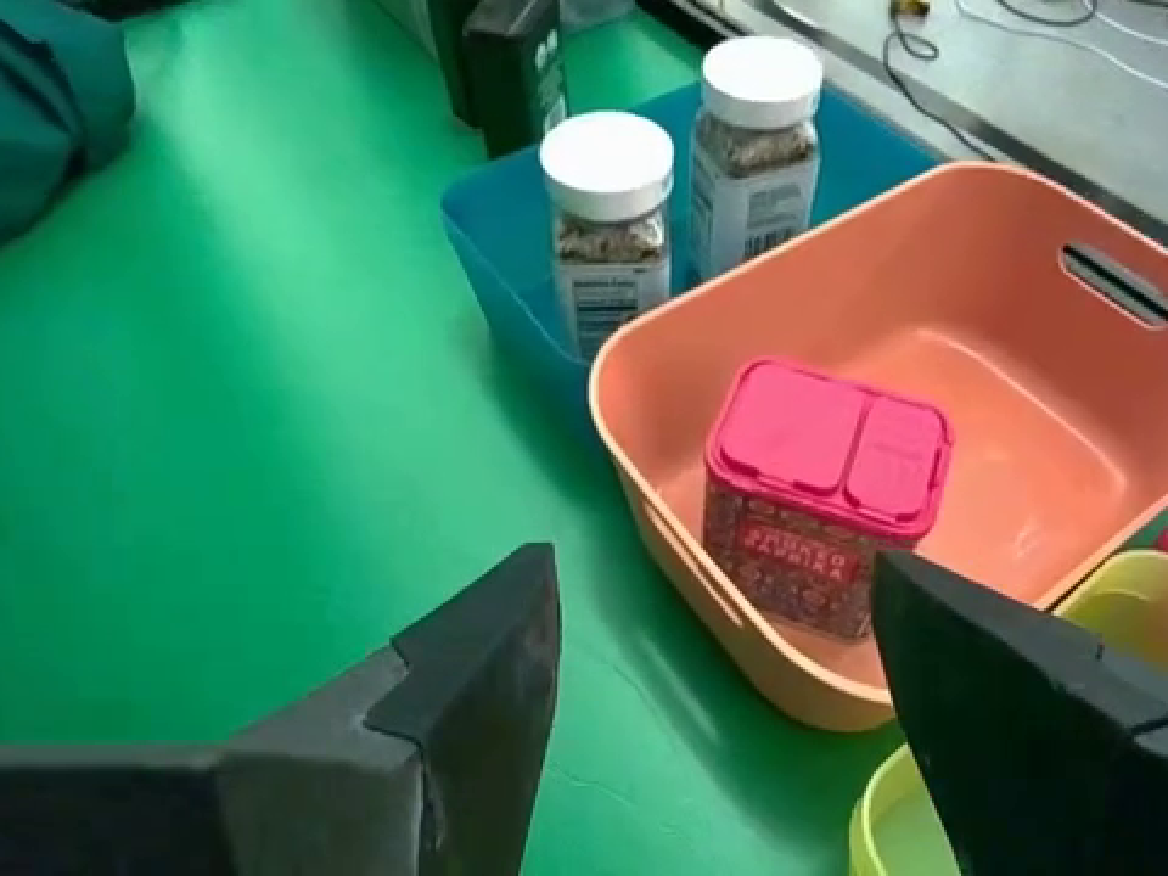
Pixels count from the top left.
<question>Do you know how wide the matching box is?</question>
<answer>The matching box: about 0.061 m.</answer>
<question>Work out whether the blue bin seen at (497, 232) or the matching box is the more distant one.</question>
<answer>The farther one is the blue bin.</answer>
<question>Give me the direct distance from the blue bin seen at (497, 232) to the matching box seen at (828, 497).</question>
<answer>~0.206 m</answer>
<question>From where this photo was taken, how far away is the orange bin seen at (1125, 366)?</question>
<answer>Its depth is about 0.301 m.</answer>
